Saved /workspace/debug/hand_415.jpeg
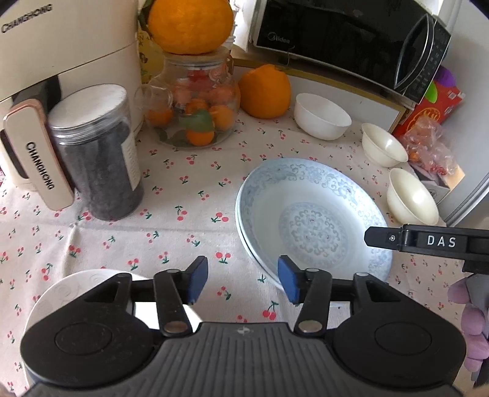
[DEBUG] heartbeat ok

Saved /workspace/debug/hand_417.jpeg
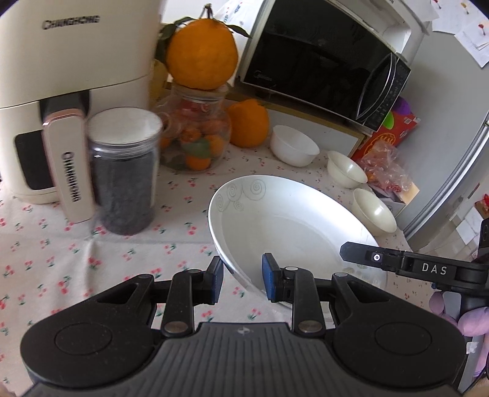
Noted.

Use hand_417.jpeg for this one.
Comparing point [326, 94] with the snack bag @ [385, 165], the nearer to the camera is point [326, 94].
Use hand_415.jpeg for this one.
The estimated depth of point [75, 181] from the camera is 162 mm.
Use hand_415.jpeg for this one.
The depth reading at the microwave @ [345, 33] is 290 mm.
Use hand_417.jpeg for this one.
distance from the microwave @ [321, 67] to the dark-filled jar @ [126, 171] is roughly 450 mm
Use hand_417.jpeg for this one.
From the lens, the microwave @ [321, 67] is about 407 mm away.
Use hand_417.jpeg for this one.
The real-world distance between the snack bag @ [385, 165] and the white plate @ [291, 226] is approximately 738 mm.
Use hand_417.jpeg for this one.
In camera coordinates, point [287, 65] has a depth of 389 mm.
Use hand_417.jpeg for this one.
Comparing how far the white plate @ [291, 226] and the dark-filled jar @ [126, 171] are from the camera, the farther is the white plate.
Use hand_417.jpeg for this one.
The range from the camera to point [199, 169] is 340 mm.
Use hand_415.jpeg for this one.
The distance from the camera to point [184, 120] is 266 mm.
